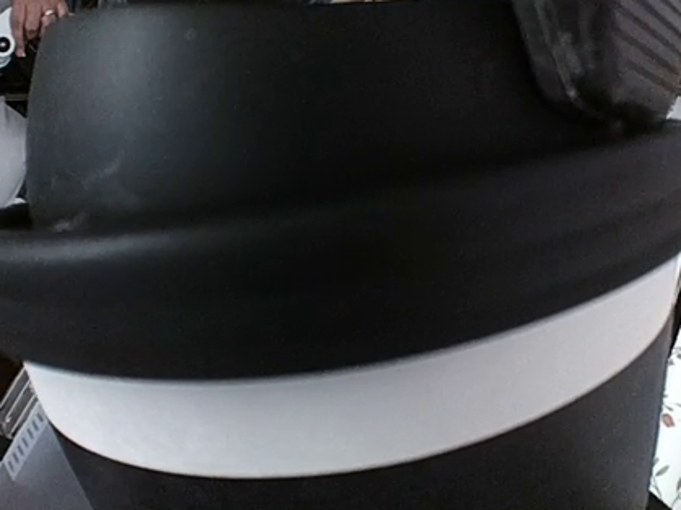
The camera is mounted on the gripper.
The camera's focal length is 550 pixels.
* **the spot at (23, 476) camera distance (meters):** 0.48
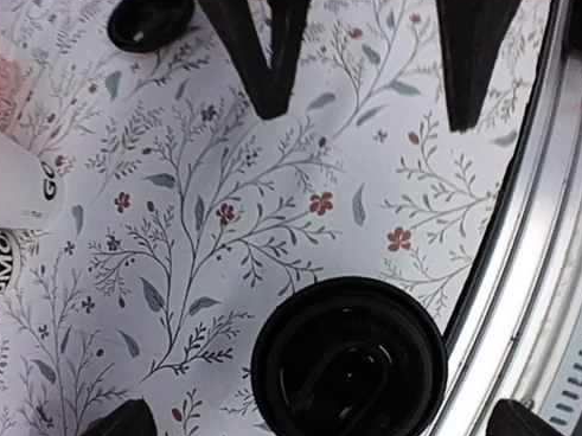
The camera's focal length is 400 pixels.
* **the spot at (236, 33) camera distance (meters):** 0.15
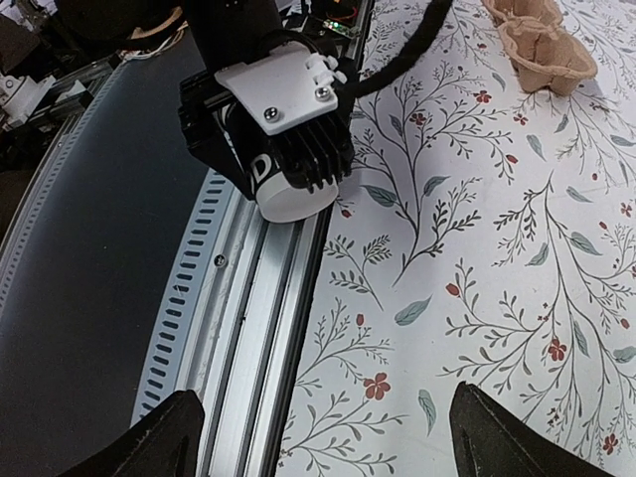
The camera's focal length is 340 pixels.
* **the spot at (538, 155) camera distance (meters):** 0.25
